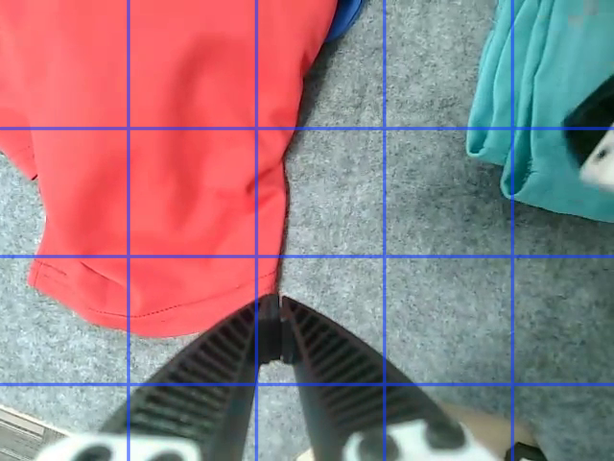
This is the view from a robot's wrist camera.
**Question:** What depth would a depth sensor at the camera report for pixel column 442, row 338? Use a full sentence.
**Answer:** From the viewpoint of this photo, pixel column 442, row 338 is 22.5 cm away.

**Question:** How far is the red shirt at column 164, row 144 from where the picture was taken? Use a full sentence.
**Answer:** Seen from the camera, the red shirt at column 164, row 144 lies at a depth of 20.5 cm.

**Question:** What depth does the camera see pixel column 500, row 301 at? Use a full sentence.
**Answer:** Along the camera's viewing axis, pixel column 500, row 301 is 22.0 cm out.

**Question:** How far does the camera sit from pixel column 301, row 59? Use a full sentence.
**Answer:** Pixel column 301, row 59 has a depth from the camera of 19.6 cm.

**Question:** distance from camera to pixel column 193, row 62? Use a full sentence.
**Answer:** From the viewpoint of this photo, pixel column 193, row 62 is 18.9 cm away.

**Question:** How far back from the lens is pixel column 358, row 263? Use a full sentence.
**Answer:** The estimated depth of pixel column 358, row 263 from the camera is 23.2 cm.

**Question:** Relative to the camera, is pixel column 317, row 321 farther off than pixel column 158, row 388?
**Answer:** Yes.

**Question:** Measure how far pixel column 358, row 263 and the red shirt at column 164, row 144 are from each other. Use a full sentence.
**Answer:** The 3D distance between pixel column 358, row 263 and the red shirt at column 164, row 144 comes to 11.5 cm.

